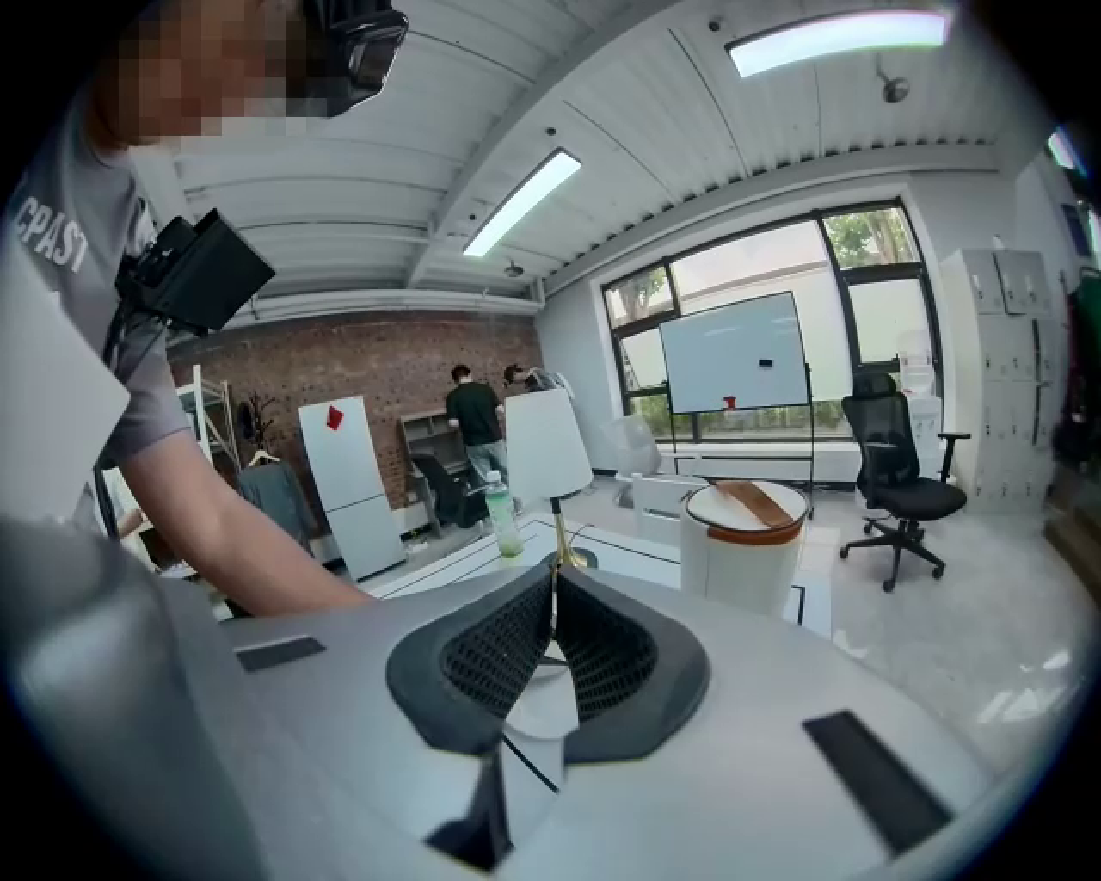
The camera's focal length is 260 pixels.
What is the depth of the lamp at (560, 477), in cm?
45.7
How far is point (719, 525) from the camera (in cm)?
22.1
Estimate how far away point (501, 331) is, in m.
3.395
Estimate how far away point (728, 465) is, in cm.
233.9
